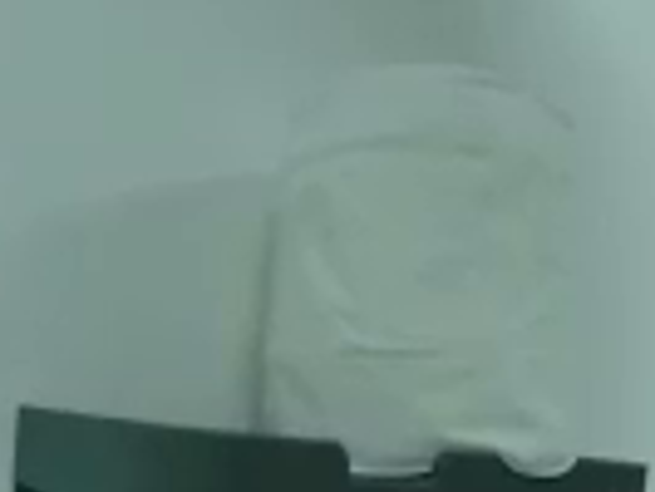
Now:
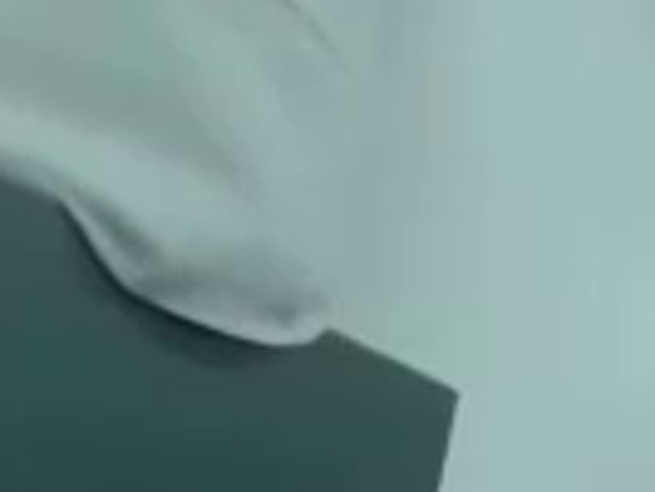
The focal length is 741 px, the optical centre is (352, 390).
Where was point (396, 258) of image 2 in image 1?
[638, 326]
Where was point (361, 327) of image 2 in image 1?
[618, 382]
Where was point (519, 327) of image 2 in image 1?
out of view
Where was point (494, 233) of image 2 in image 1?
out of view
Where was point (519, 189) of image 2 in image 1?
out of view
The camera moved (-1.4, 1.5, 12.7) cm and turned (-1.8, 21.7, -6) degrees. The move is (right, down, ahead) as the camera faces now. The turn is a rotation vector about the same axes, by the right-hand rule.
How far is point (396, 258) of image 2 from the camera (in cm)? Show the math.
Same point in image 1: (638, 326)
Lens distortion: too large to triangulate
Depth by eye ≈ 31.9 cm
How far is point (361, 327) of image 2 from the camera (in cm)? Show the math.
Same point in image 1: (618, 382)
Lens distortion: too large to triangulate
Depth by eye ≈ 30.0 cm
